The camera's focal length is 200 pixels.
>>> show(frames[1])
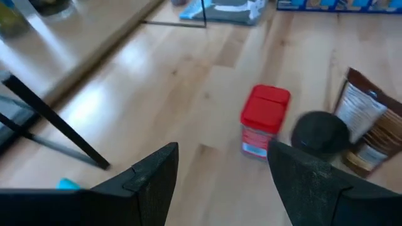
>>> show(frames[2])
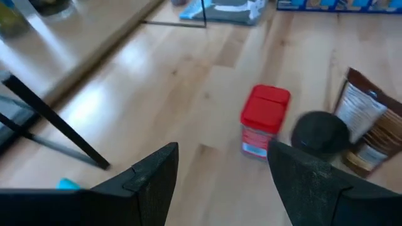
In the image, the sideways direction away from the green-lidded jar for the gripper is right.
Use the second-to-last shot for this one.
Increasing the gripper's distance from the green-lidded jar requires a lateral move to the right.
